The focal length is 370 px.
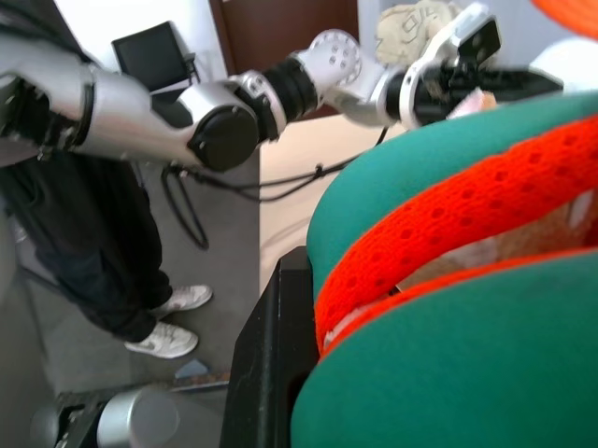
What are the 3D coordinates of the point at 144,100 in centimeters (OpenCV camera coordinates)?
(-11.1, -9.2, 27.2)

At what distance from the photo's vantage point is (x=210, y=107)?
0.950 ft

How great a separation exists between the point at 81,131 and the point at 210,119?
0.091 meters

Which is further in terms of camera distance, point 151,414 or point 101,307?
point 101,307

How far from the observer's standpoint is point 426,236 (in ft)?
0.200

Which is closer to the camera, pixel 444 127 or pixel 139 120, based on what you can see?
pixel 444 127

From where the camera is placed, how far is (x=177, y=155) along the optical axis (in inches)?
11.64

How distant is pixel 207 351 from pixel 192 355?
1.76 inches

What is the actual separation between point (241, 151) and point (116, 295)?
2.391 feet

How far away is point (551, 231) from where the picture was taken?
65 millimetres

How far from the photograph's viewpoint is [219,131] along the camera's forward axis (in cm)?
29.7

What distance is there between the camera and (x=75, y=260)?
837 millimetres

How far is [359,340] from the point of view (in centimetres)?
5.7

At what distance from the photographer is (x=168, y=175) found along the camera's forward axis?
1.065ft

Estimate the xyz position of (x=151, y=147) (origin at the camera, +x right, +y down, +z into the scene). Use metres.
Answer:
(-0.109, -0.058, 0.283)

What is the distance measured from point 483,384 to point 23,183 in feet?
3.026

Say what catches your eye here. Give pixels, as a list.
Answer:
- backpack straps (437, 217)

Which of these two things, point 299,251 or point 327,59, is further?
point 327,59
